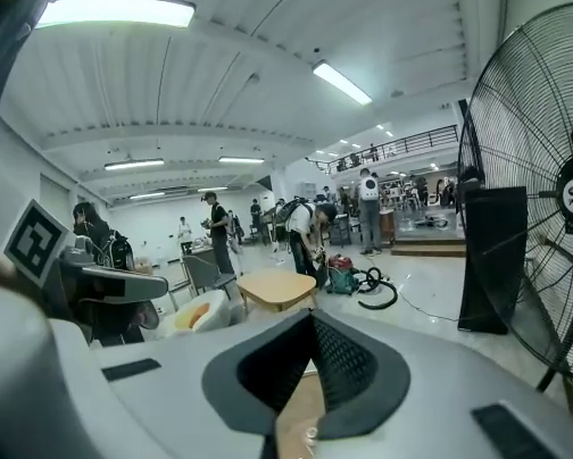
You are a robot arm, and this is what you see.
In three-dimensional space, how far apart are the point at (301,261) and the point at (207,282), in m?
1.219 m

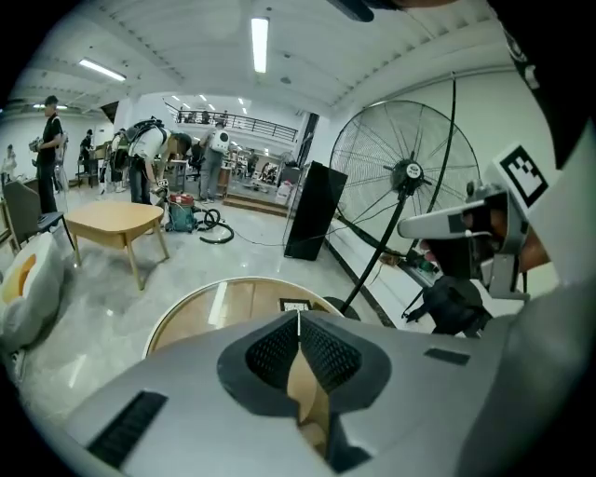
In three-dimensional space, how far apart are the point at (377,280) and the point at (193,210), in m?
2.229 m

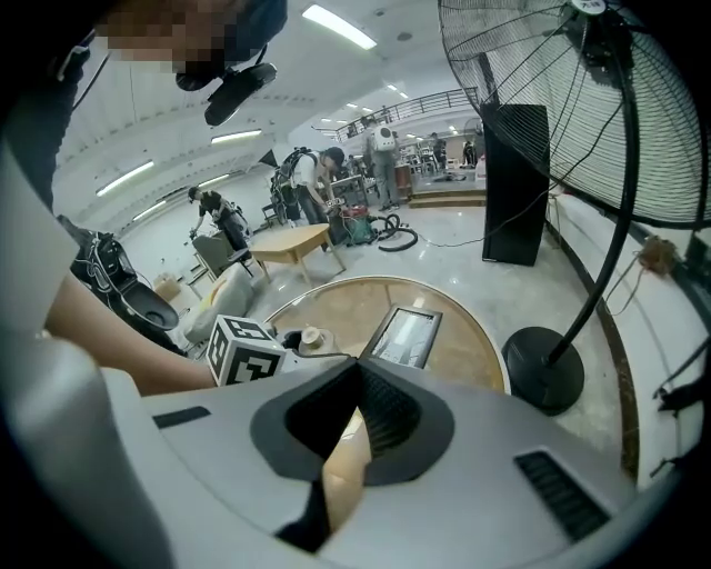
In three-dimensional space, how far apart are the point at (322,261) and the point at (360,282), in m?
1.472 m

